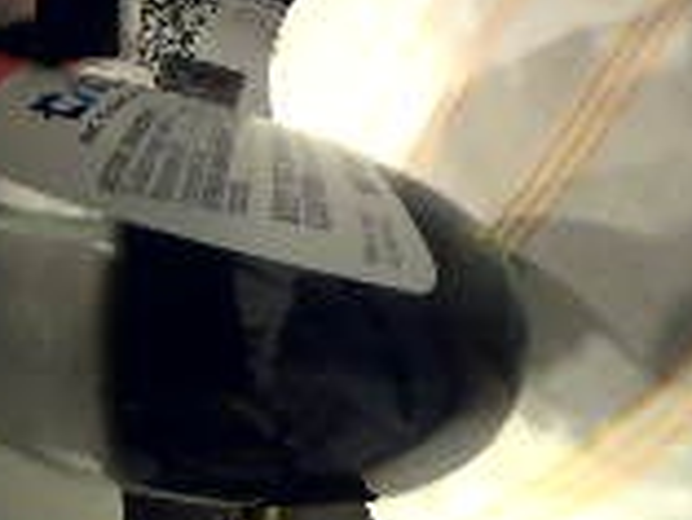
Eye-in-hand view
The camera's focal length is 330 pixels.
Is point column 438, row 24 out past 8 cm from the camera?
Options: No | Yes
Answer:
Yes
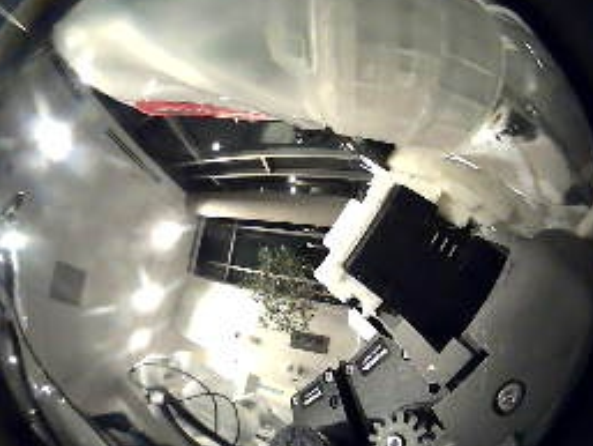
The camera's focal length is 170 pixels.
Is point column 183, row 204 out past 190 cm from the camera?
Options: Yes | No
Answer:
Yes
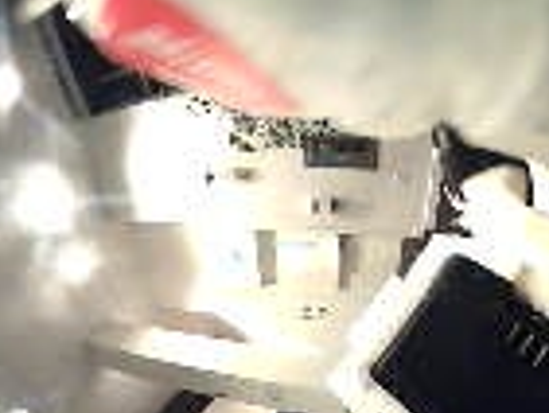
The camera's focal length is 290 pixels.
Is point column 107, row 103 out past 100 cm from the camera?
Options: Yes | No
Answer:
Yes
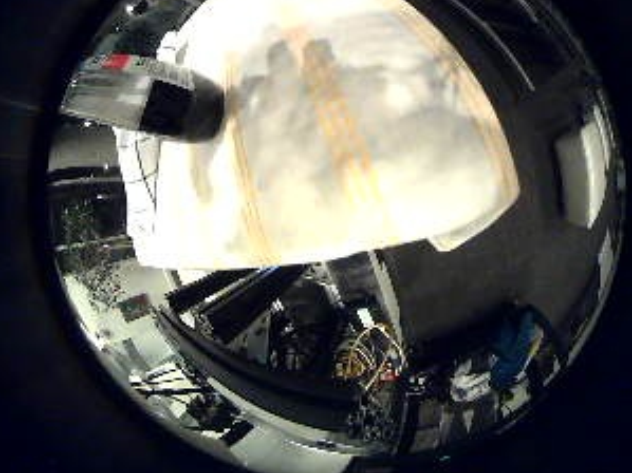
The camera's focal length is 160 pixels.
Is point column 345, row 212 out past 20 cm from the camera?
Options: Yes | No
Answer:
No
